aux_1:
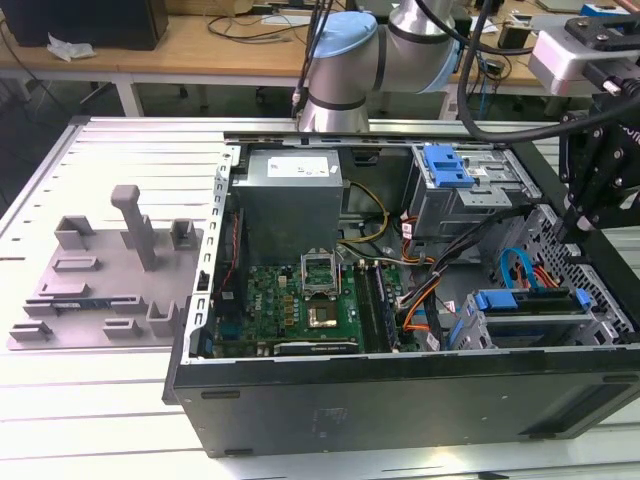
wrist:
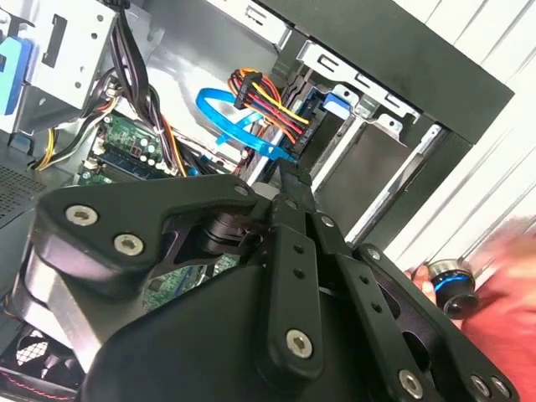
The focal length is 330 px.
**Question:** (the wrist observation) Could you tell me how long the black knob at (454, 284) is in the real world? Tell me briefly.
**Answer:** Around 3.1 inches long.

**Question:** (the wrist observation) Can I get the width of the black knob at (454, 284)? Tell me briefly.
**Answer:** Best guess: 2.0 inches.

